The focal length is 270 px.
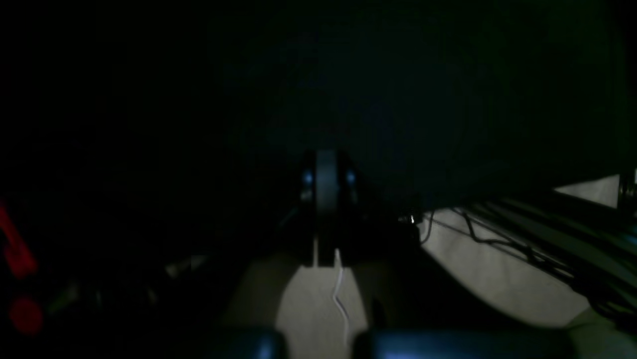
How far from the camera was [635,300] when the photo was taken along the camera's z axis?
23.0cm

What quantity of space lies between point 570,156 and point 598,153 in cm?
1.9

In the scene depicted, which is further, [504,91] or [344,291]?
[344,291]

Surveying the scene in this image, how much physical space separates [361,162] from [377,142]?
0.56 inches

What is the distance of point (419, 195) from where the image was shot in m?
0.163

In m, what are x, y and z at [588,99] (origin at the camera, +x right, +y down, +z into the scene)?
(0.156, -0.049, 0.156)

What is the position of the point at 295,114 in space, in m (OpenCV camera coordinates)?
(-0.015, -0.037, 0.146)

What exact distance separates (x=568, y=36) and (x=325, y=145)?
14.6cm

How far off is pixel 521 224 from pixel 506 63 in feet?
0.828

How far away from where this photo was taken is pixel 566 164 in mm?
165

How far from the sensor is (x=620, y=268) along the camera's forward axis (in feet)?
0.771

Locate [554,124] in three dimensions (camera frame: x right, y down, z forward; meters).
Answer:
(0.136, -0.034, 0.158)

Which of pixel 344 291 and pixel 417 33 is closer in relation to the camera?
pixel 417 33

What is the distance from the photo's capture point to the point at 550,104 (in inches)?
6.12

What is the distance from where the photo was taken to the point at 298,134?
149 millimetres

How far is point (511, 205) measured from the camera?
33.8 cm

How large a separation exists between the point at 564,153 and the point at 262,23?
0.623 feet

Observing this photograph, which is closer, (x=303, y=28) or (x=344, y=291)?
(x=303, y=28)

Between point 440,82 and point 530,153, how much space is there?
7.3cm

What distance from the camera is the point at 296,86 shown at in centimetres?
14.2

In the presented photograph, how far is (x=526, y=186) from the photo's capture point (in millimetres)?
167
